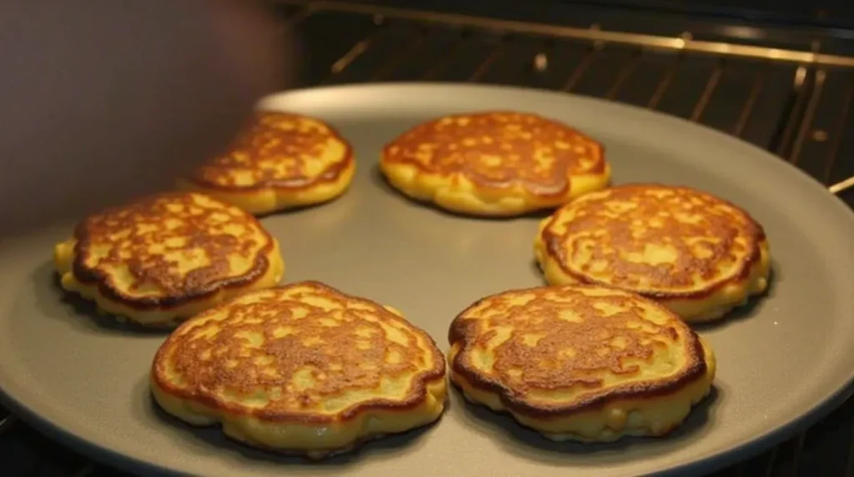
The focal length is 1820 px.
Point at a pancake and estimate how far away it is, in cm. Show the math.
Position in the image: (301, 371)
Edges: (153, 366), (445, 376)
Size in the image = √((445 - 153)² + (376 - 366)²) = 292 px
True size ≈ 9.3 cm
Depth = focal length · true size / size in the image = 1820 · 9.3 / 292 = 58.0 cm
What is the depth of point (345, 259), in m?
0.685
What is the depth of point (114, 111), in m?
0.501
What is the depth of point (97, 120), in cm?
48.9
